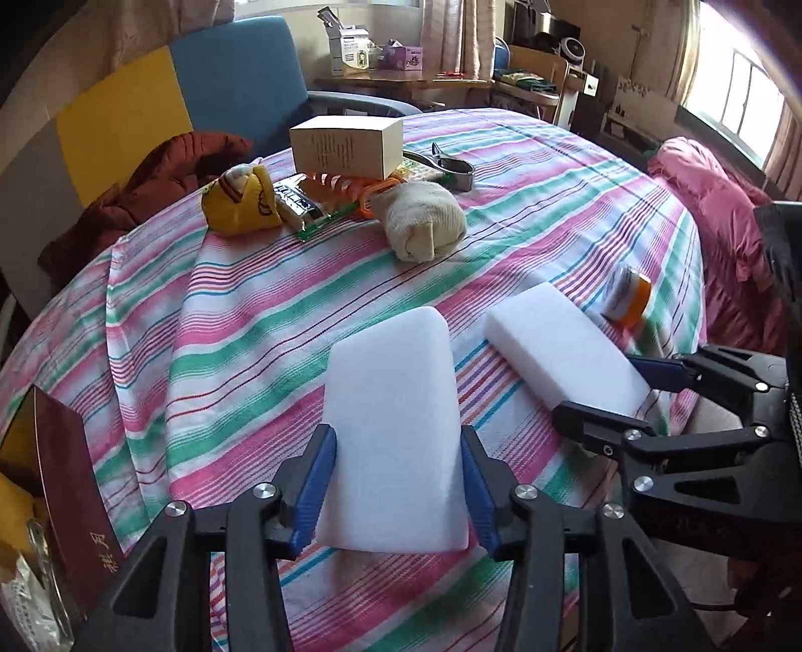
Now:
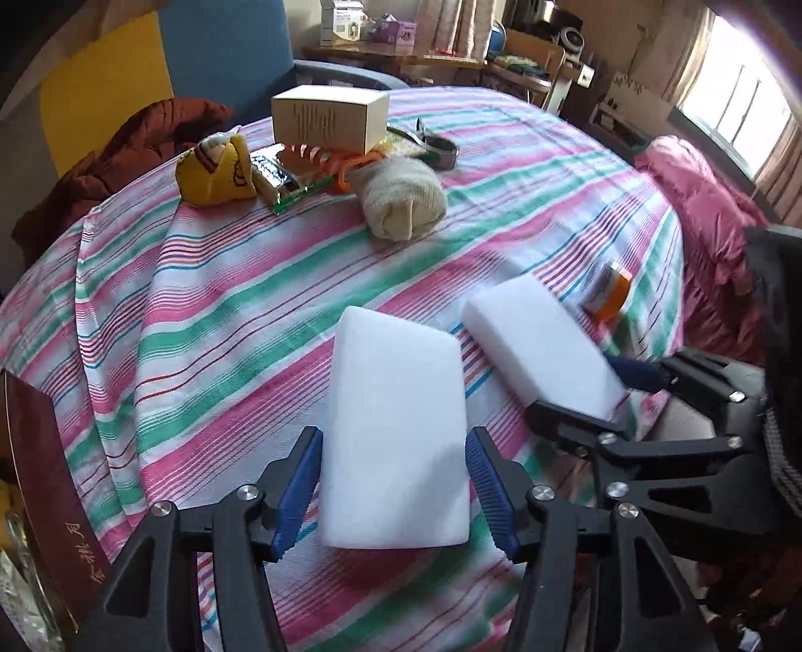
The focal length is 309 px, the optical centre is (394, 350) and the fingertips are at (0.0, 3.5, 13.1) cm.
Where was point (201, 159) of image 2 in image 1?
[226, 189]
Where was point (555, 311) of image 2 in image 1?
[575, 317]
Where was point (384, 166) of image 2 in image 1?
[403, 190]
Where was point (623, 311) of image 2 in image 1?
[645, 316]
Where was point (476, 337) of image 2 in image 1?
[501, 350]
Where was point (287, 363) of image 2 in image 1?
[318, 383]
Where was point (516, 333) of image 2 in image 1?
[536, 341]
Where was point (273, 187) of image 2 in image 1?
[298, 215]
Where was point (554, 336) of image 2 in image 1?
[576, 342]
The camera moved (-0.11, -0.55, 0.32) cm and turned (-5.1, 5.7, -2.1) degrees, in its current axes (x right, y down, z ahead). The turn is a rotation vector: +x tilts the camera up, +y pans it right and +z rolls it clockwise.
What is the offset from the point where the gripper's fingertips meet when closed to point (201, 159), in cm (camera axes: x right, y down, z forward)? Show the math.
In image 1: (226, 189)
Lens distortion: too large to triangulate
Depth by eye: about 17.1 cm
Right of the camera: about -15.1 cm
Down from the camera: about -14.9 cm
Offset = (right, down, depth) - fingertips = (-15.1, -14.9, 17.1) - (0.0, 3.5, 13.1) = (-15.1, -18.4, 4.0) cm
Would the fingertips close on that exact spot? no
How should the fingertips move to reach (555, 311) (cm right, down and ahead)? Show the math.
In image 1: (575, 317)
Lens distortion: too large to triangulate
Depth by eye: about 16.2 cm
Right of the camera: about 9.4 cm
Down from the camera: about -2.3 cm
Offset = (right, down, depth) - fingertips = (9.4, -2.3, 16.2) - (0.0, 3.5, 13.1) = (9.4, -5.8, 3.1) cm
Would the fingertips close on that exact spot? no
